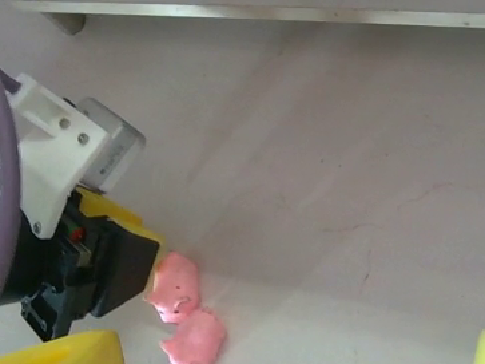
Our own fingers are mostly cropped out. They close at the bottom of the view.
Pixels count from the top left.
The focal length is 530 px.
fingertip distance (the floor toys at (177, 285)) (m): 0.28
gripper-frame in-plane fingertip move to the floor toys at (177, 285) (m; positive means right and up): -0.08, -0.16
